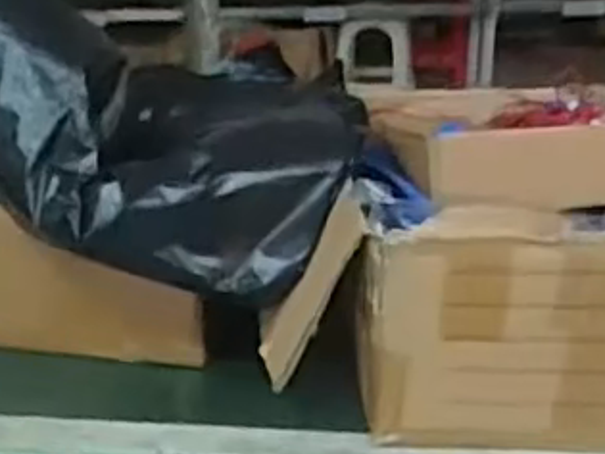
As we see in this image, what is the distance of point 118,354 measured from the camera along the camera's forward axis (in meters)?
0.953

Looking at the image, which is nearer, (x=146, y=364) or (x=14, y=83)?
(x=14, y=83)

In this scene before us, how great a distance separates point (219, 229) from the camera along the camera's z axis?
0.829m

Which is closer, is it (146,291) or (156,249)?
(156,249)

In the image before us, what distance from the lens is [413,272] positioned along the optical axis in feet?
2.552

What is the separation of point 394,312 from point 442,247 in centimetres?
5.8

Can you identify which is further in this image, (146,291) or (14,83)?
(146,291)

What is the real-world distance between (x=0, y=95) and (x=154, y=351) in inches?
10.63

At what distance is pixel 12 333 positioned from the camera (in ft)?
3.131

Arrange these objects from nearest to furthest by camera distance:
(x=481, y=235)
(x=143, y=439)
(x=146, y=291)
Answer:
(x=481, y=235) < (x=143, y=439) < (x=146, y=291)

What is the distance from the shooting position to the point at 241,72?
115.0 cm

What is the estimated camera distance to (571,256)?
0.761 m

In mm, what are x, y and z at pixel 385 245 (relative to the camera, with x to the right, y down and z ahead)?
(56, 13, 780)

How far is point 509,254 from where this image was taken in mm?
766

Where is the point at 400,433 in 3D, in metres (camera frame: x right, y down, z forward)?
(0.071, 0.151, 0.821)

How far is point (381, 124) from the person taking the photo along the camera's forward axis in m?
1.083

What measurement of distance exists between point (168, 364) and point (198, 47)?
1.547m

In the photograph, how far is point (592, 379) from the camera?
80.0 cm

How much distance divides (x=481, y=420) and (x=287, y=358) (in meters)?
0.145

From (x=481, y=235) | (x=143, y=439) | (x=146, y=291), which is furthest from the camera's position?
(x=146, y=291)

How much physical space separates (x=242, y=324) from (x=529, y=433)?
0.818 ft

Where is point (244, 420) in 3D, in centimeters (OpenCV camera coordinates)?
(-4.8, 16.0, 91.4)

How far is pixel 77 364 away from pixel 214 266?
0.215m
